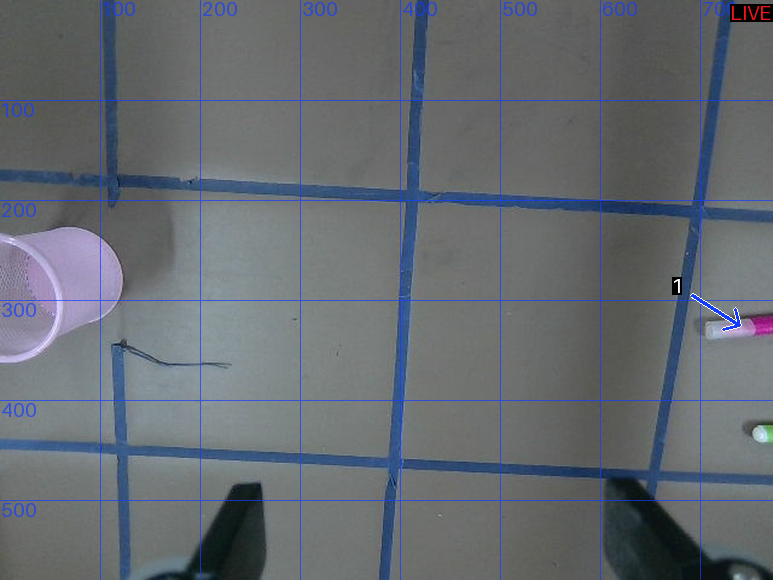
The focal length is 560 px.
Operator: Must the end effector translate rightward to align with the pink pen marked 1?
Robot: yes
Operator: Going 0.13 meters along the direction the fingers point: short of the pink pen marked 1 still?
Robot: yes
